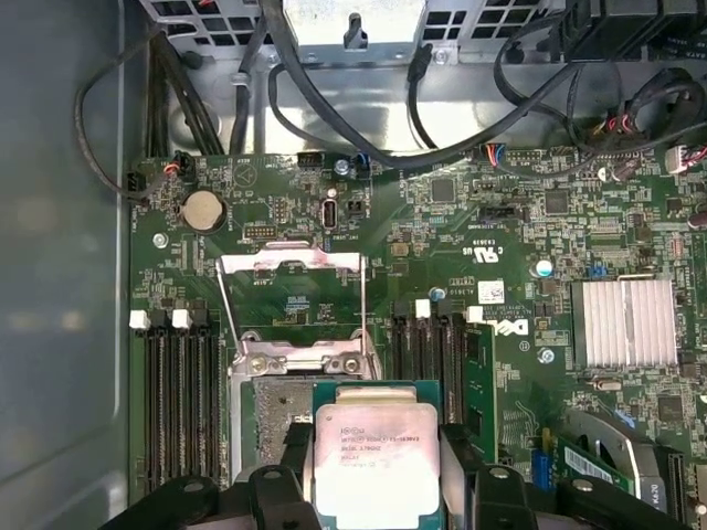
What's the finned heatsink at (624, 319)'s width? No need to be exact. 0.05 metres.
